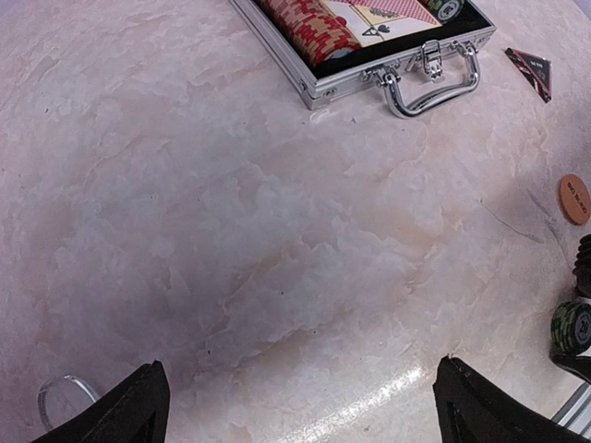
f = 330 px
how much do we translate the arm in the plane normal to the approach direction to target the dark triangular marker @ 536,68
1: left 9.9 inches / down 4.8 inches
2: right 9.9 inches / up 4.8 inches
3: right 9.9 inches / down 4.8 inches
4: left 9.9 inches / up 4.8 inches
=> 2
I'd like to know the vertical offset, gripper frame, from my fingers' line to the orange disc. (in inches)
=> Up 0.4 inches
Find the depth of the orange disc.
1: 23.7 inches
2: 8.8 inches
3: 14.5 inches
=> 2
